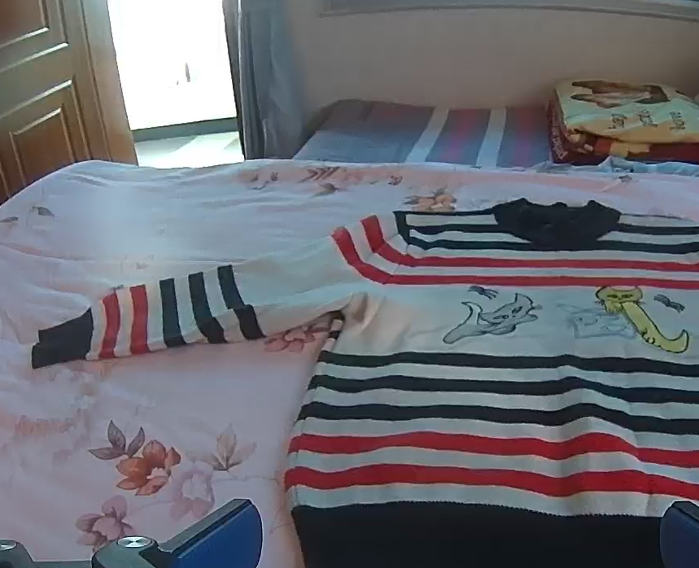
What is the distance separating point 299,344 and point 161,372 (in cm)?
13.9

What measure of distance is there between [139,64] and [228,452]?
3.79m

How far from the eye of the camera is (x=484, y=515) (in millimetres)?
374

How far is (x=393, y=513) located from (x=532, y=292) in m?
0.29

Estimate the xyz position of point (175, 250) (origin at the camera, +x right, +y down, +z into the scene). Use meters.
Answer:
(-0.231, -0.048, 0.785)

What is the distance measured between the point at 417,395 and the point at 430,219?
1.014ft

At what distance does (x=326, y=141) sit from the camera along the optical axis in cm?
195.8

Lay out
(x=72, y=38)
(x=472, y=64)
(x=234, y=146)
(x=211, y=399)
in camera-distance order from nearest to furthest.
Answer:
(x=211, y=399) < (x=472, y=64) < (x=72, y=38) < (x=234, y=146)

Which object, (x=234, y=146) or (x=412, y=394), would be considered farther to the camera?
(x=234, y=146)

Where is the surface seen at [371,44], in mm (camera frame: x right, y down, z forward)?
(52, -903, 2176)

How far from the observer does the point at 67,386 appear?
0.57m

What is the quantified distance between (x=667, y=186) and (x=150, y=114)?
3641 millimetres

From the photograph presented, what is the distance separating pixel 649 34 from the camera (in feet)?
6.16

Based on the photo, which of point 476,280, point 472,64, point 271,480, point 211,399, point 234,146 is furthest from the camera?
point 234,146

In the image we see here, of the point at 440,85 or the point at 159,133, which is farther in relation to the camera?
the point at 159,133

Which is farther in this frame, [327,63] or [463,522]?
[327,63]

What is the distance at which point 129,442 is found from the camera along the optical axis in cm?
49.2

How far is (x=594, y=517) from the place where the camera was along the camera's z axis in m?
0.36

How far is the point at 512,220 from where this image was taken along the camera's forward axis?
2.358ft

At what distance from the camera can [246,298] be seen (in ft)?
2.15

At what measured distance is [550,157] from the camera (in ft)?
5.41

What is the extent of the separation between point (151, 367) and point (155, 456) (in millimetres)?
123

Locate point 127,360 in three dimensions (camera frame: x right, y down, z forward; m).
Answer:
(-0.229, 0.071, 0.591)
